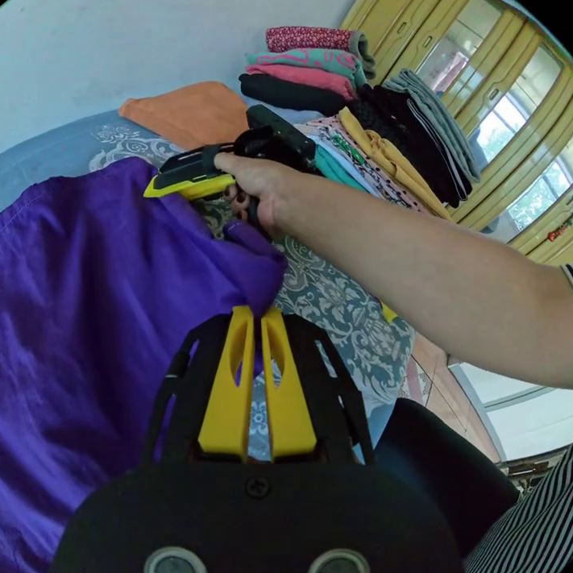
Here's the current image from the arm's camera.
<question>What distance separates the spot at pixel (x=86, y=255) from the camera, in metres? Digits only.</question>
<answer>0.247</answer>
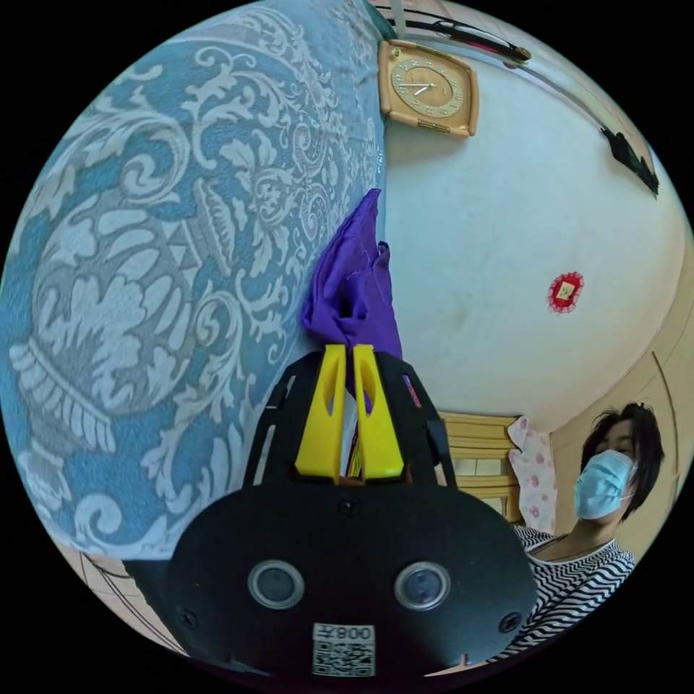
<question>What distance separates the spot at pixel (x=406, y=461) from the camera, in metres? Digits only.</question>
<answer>0.064</answer>
